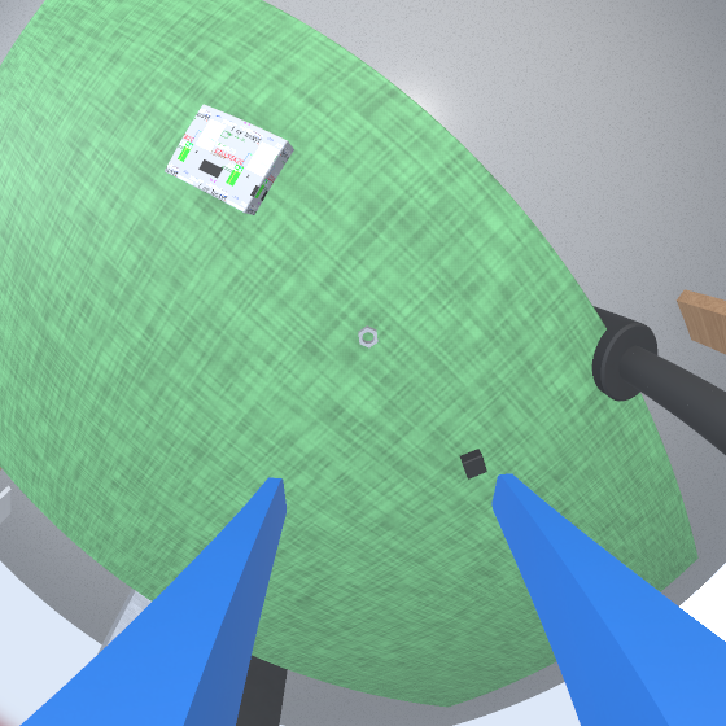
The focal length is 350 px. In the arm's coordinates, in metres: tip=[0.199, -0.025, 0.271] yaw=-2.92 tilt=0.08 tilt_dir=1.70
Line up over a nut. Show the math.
Nut: at (367, 342)
Where the gripper would land: (375, 336)
Error right in the picture ≈ -0.007 m
Error up in the picture ≈ -0.007 m
Picture right, in the arm's axes = (cos(yaw), sin(yaw)) = (cos(-2.92), sin(-2.92)) = (-0.976, -0.220)
Picture up, in the arm's axes = (-sin(yaw), cos(yaw)) = (0.220, -0.976)
Move = error right · picture right + error up · picture up = -0.007 · (-0.976, -0.220) + (-0.007) · (0.220, -0.976) = (0.005, 0.008) m
Target = tip + move = (0.199, -0.025) + (0.005, 0.008) = (0.204, -0.017) m
Distance to move = √(0.005² + 0.008²) = 0.009 m
Already lined up (within 0.02 m)? 0.009 < 0.02, so yes
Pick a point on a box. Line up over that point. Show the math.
Box: at (230, 158)
Where the gripper would land: (375, 336)
Error right in the picture ≈ -0.118 m
Error up in the picture ≈ 0.156 m
Picture right, in the arm's axes = (cos(yaw), sin(yaw)) = (cos(-2.92), sin(-2.92)) = (-0.976, -0.220)
Picture up, in the arm's axes = (-sin(yaw), cos(yaw)) = (0.220, -0.976)
Move = error right · picture right + error up · picture up = -0.118 · (-0.976, -0.220) + 0.156 · (0.220, -0.976) = (0.149, -0.126) m
Target = tip + move = (0.199, -0.025) + (0.149, -0.126) = (0.348, -0.151) m
Distance to move = √(0.149² + (-0.126)²) = 0.195 m
Already lined up (within 0.02 m)? 0.195 ≥ 0.02, so no
